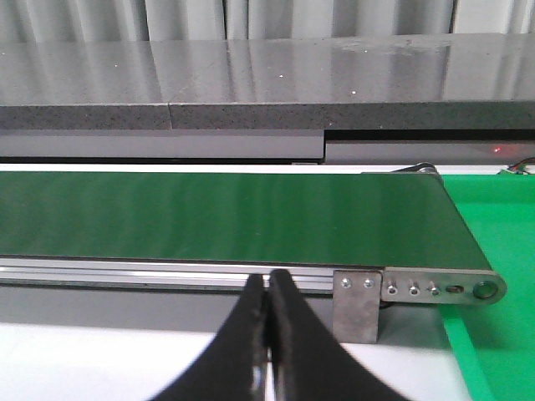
For the metal bracket, the width is 33 mm.
Measured from the camera, the metal bracket is 298 mm away.
